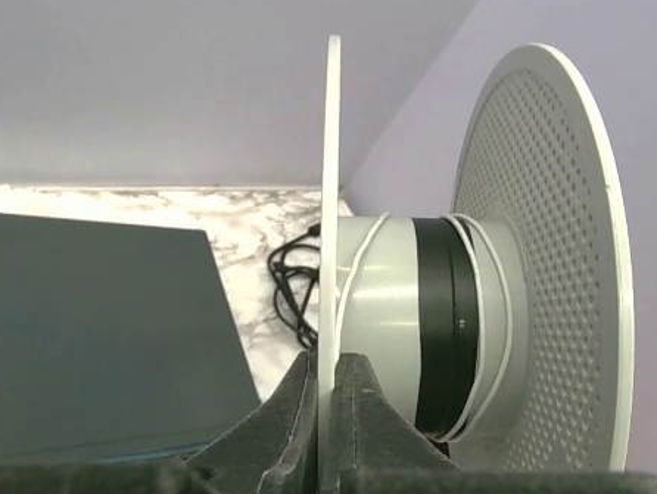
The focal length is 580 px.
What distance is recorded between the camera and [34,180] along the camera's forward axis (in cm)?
73.5

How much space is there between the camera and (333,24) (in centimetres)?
77.1

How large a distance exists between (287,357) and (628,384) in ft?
2.121

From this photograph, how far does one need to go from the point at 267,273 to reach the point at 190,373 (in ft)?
0.819

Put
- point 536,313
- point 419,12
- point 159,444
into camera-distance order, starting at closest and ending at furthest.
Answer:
point 536,313 → point 159,444 → point 419,12

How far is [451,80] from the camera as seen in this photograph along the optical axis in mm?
912

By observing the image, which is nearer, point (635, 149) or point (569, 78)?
point (569, 78)

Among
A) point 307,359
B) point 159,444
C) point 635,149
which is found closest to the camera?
point 307,359

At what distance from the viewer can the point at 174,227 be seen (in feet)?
2.415

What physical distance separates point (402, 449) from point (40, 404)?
515 mm

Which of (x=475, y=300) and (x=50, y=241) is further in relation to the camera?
(x=50, y=241)

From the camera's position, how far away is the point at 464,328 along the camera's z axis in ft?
0.557

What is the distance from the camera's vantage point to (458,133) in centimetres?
90.8

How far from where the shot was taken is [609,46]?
0.729 metres

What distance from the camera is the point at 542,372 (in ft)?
0.507

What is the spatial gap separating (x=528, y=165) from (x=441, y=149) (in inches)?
30.70

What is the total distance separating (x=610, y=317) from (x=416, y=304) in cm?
6.2

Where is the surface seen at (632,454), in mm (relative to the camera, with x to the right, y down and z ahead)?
(408, 278, 727)

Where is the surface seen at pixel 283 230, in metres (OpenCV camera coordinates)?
(-0.069, -0.024, 0.910)

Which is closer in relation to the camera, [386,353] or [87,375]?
[386,353]

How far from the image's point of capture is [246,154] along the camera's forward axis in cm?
88.7

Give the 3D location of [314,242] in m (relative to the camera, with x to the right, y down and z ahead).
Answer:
(-0.021, -0.006, 0.928)

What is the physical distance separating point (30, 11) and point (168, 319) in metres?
0.326
